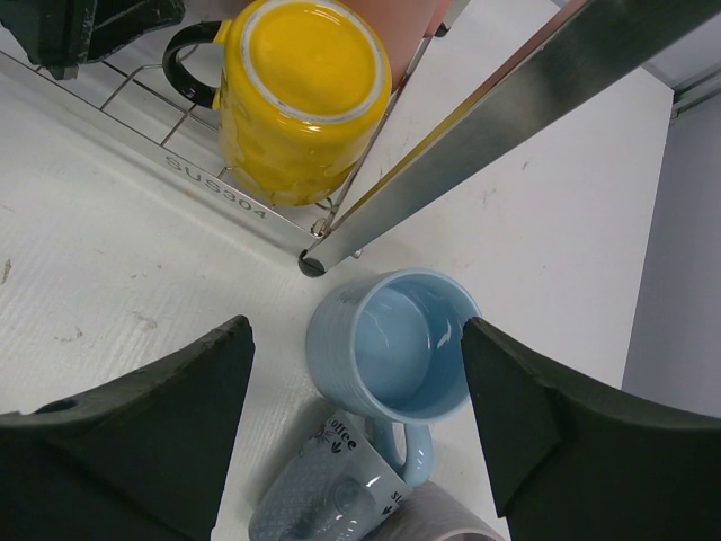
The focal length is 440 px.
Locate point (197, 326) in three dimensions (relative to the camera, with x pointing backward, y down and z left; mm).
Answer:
(-296, 36, 111)

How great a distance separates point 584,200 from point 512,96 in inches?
14.58

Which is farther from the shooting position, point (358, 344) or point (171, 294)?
point (358, 344)

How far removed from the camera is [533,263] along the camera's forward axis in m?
0.403

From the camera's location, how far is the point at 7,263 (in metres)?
0.266

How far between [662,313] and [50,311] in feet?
1.725

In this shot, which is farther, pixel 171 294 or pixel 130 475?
pixel 171 294

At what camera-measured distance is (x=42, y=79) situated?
229 mm

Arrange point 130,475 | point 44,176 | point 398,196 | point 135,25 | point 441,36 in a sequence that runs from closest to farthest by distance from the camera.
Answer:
point 130,475 < point 398,196 < point 135,25 < point 44,176 < point 441,36

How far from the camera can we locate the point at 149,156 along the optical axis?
0.256 meters

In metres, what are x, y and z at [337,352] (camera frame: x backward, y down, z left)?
(-0.256, 0.046, 0.014)

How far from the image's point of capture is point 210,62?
33.0cm

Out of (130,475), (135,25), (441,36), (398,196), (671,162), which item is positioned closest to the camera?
(130,475)

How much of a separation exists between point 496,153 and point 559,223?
0.317 m

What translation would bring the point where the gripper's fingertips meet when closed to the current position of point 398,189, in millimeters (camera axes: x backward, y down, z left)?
(-36, -53, -17)

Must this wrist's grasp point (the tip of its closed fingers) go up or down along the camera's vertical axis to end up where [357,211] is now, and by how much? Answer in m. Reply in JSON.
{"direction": "up", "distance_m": 0.049}

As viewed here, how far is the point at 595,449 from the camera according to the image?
2.62 inches

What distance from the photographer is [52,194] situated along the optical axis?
11.06 inches

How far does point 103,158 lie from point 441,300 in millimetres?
248

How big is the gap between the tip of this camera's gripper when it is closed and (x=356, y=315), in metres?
0.097

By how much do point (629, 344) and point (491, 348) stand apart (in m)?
0.389

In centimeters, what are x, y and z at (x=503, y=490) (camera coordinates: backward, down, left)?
(-10.9, 5.5, -3.5)

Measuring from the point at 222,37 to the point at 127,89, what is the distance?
0.476 feet

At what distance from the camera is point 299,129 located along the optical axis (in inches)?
7.87

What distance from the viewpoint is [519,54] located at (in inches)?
4.37

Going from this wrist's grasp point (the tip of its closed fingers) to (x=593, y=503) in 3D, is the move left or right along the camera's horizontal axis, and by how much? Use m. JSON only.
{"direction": "right", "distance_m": 0.038}
